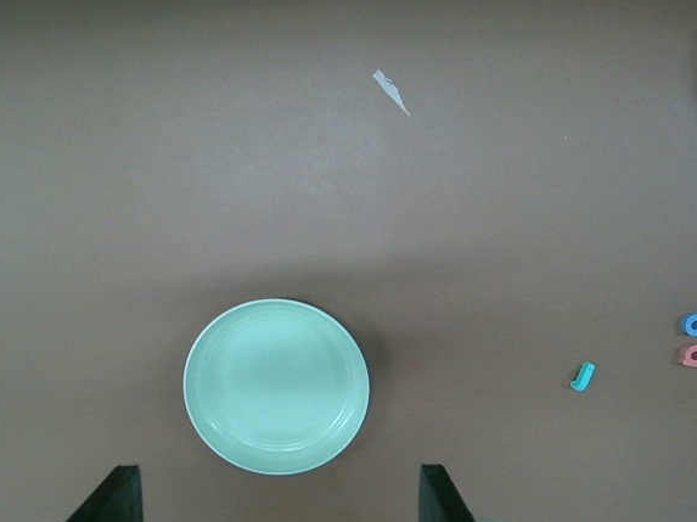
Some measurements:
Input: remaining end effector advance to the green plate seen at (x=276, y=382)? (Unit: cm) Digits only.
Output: 35.3
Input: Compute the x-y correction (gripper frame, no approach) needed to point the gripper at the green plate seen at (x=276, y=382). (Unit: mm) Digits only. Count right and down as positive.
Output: -29, 63
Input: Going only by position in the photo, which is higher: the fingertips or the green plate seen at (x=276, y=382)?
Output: the green plate seen at (x=276, y=382)
